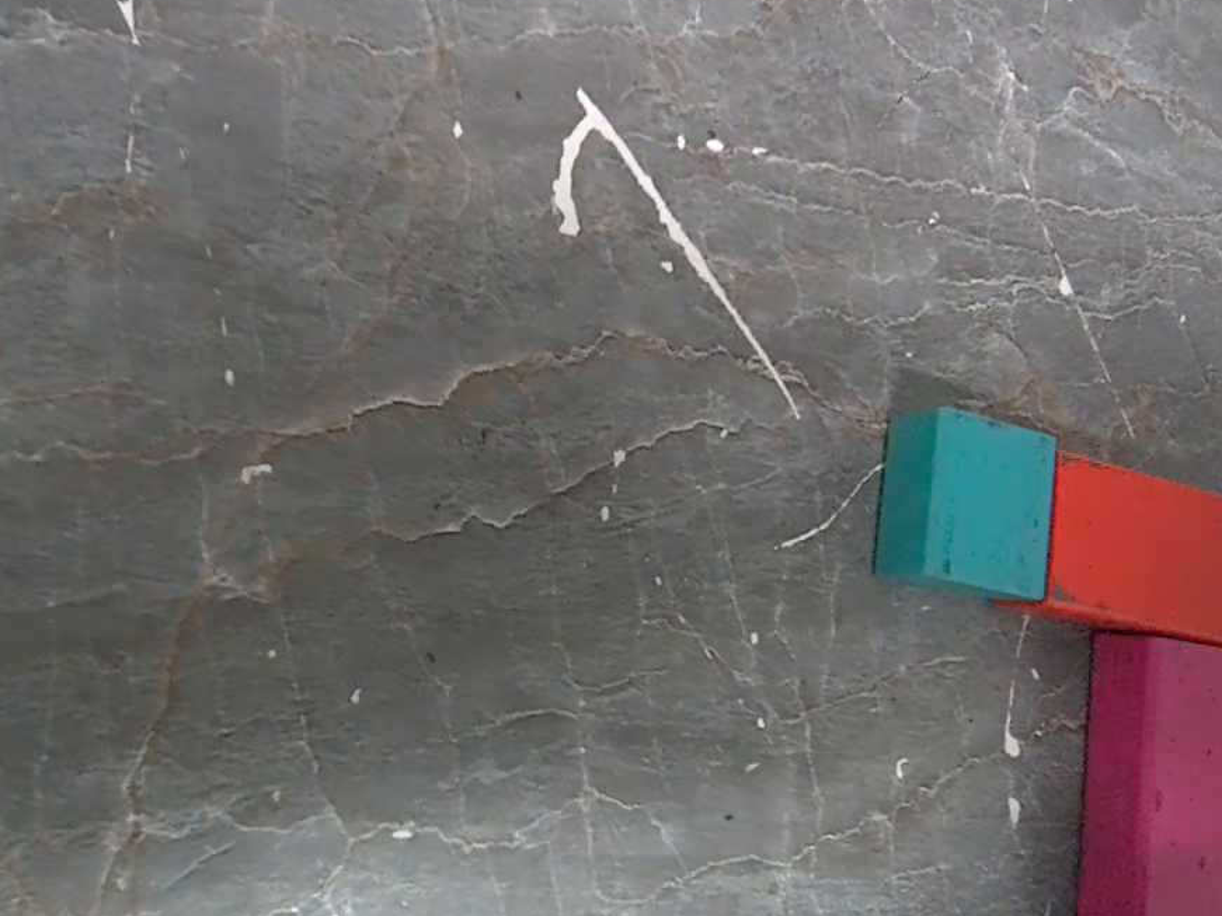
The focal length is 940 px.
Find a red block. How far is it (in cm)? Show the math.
Location: (1159, 547)
Edges: (1133, 632), (1175, 483)
Apparent size = sqrt((1175 - 1133)^2 + (632 - 483)^2) = 155 px
Actual size ≈ 3.1 cm
Depth = focal length * actual size / apparent size = 940 * 3.1 / 155 = 18.8 cm
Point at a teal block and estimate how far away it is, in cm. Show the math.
Location: (963, 536)
Edges: (959, 589), (975, 416)
Apparent size = sqrt((975 - 959)^2 + (589 - 416)^2) = 174 px
Actual size ≈ 3.1 cm
Depth = focal length * actual size / apparent size = 940 * 3.1 / 174 = 16.7 cm
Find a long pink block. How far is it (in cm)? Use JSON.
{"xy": [1167, 695], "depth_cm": 19.1}
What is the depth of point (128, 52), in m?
0.146
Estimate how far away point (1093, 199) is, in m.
0.212
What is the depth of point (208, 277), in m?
0.148
